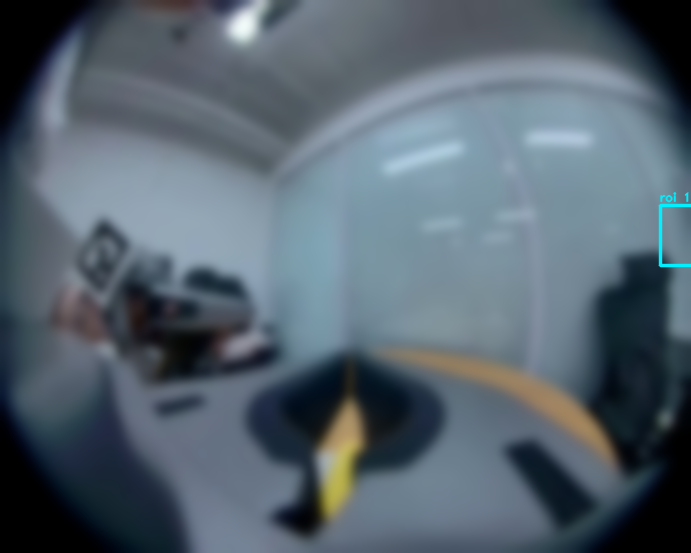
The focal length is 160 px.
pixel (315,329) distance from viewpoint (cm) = 126.2
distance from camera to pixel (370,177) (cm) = 102.0
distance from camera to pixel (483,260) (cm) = 62.2
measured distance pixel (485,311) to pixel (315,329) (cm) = 113.9
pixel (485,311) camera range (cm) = 60.3
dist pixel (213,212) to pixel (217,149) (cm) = 91.6
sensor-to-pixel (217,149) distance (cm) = 144.6
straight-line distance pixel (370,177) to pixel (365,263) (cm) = 60.3
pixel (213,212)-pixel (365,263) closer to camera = pixel (365,263)
